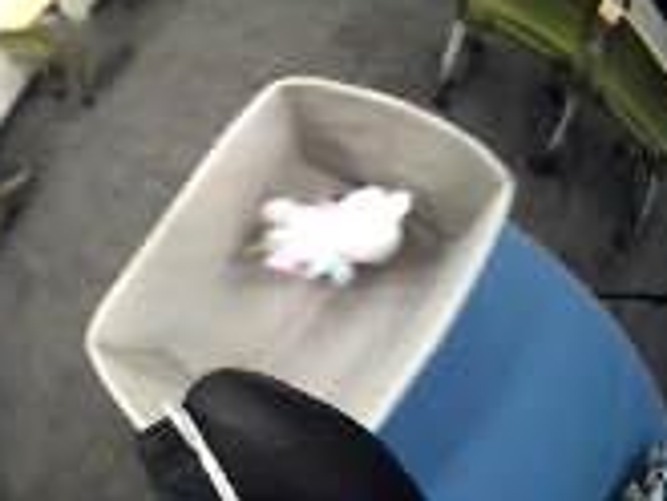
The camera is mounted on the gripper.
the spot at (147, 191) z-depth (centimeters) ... 129.6
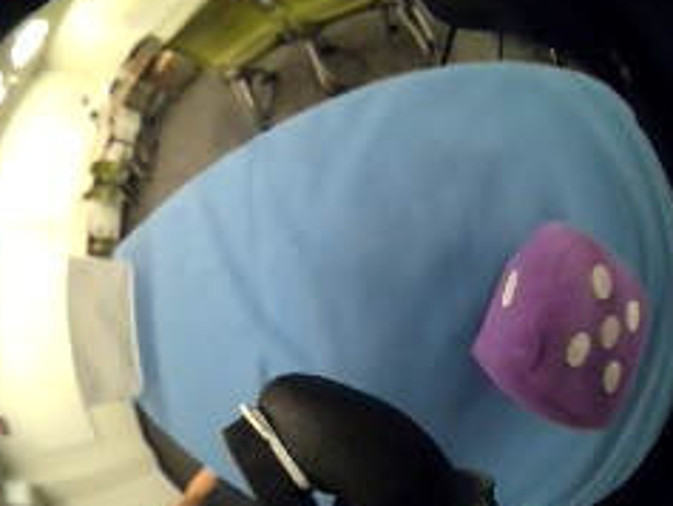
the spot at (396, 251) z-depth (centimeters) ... 15.1
